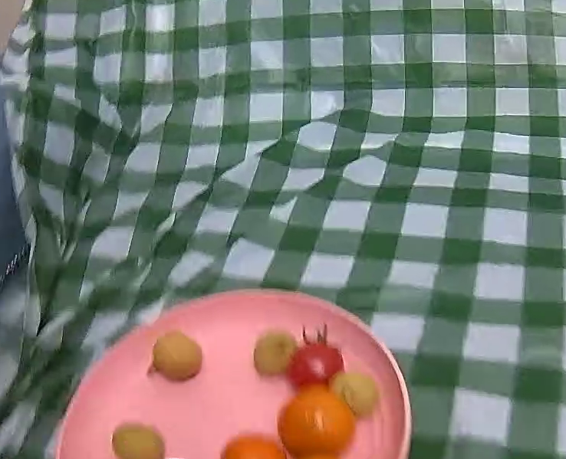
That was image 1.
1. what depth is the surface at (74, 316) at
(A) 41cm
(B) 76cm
A
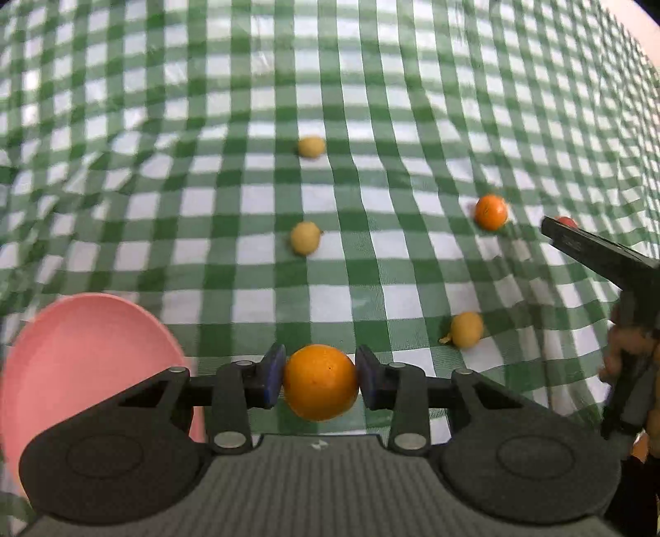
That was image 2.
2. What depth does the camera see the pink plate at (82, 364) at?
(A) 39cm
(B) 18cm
B
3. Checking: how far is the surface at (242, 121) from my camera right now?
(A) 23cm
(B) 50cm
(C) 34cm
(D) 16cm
C
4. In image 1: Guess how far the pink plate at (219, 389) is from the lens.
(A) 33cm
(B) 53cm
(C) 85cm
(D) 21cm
A
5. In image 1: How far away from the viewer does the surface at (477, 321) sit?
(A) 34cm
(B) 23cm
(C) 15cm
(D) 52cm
A
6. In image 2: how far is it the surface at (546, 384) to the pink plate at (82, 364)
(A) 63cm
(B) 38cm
B
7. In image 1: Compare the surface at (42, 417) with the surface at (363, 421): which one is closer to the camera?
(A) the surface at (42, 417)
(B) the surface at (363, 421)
B
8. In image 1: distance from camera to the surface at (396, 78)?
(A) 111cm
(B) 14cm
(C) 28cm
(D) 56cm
D
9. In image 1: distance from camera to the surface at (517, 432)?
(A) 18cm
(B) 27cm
B
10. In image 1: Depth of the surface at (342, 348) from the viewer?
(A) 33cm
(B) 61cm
A
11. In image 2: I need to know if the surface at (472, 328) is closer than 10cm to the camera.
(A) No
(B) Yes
A
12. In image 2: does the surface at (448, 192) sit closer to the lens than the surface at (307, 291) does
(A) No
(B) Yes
A
